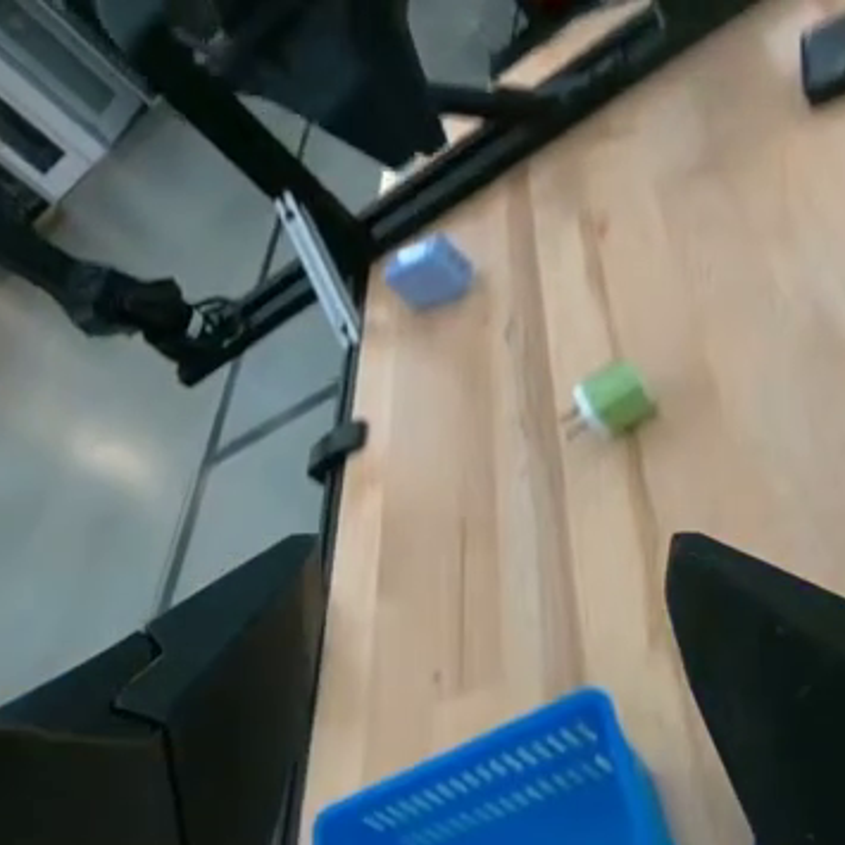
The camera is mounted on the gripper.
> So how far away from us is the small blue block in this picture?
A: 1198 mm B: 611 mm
B
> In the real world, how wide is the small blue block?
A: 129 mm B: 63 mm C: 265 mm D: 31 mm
B
